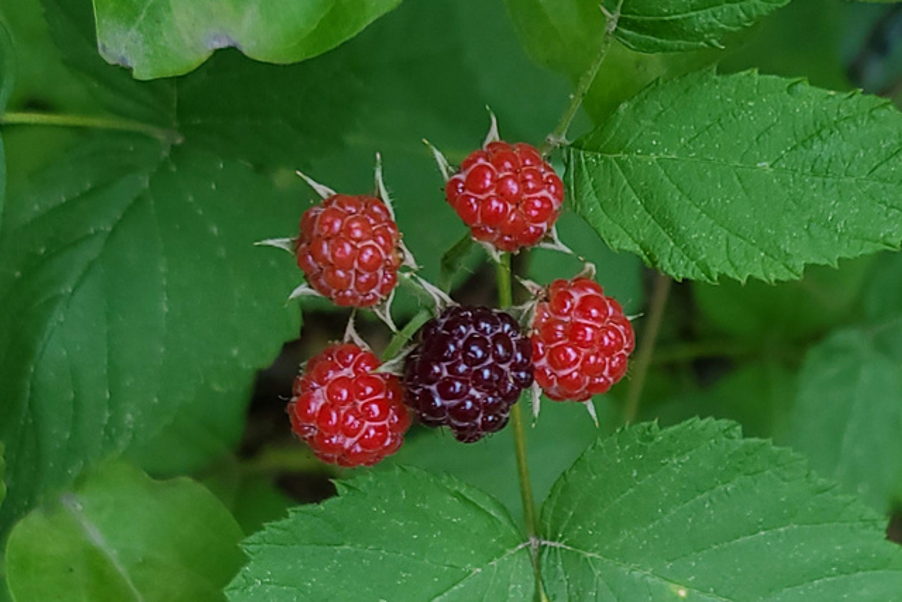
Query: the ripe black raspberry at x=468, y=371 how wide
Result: about 1.3 cm
